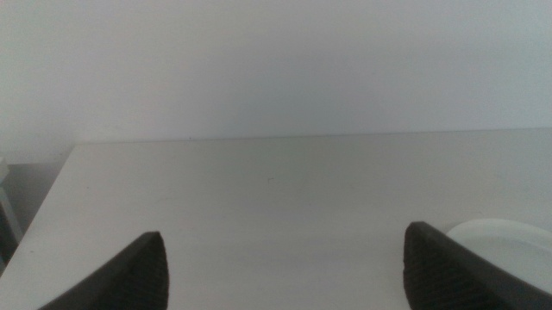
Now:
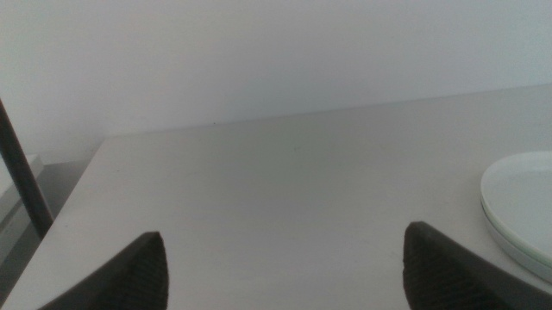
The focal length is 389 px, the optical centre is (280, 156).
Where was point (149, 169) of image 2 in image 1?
[120, 188]
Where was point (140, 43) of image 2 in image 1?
[120, 55]
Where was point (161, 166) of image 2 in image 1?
[133, 186]
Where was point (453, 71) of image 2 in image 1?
[427, 112]
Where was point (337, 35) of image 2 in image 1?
[321, 68]
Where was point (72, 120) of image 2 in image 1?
[42, 123]
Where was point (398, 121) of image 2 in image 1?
[369, 157]
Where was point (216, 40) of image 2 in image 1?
[200, 60]
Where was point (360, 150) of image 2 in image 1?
[331, 188]
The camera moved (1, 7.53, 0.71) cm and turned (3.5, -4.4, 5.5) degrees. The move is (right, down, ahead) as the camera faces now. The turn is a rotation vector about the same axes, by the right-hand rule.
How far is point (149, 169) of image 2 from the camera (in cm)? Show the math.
In image 1: (120, 188)
Lens distortion: small
With the camera's turn undone = (120, 188) rotated by (-3.5, 4.4, -5.5) degrees = (158, 224)
Shift in y = 224 - 169 = 55 px
Pixels from centre = 224 - 156 = 68 px
Depth = (focal length * move down - pixels from centre * move ahead) / shift = (389 * 7.53 - 68 * 0.71) / 55 = (2929.17 - 48.28) / 55 = 2880.89 / 55 = 52.4 cm
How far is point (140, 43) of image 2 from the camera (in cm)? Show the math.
In image 1: (120, 55)
Lens distortion: small
With the camera's turn undone = (120, 55) rotated by (-3.5, 4.4, -5.5) degrees = (148, 96)
Shift in y = 96 - 43 = 53 px
Pixels from centre = 96 - 156 = -60 px
Depth = (focal length * move down - pixels from centre * move ahead) / shift = (389 * 7.53 - (-60) * 0.71) / 53 = (2929.17 - (-42.6)) / 53 = 2971.77 / 53 = 56.1 cm
